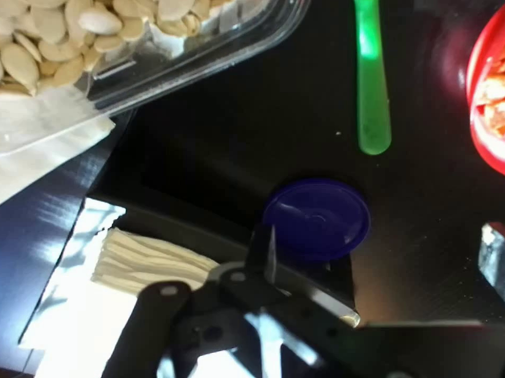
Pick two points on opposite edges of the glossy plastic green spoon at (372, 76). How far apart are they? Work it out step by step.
Actual size ≈ 1.7 cm
Endpoints: (356, 77), (385, 76)
Apparent size = √((385 - 356)² + (77 - 76)²) = 29 px
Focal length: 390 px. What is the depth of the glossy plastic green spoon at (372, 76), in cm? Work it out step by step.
Depth = focal length × actual size / apparent size = 390 × 1.7 / 29 = 22.9 cm
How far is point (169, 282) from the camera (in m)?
0.108
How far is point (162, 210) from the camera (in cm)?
27.5
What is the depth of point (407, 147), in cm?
27.7
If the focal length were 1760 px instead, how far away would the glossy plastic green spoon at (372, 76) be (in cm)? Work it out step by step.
Depth = focal length × actual size / apparent size = 1760 × 1.7 / 29 = 103.2 cm
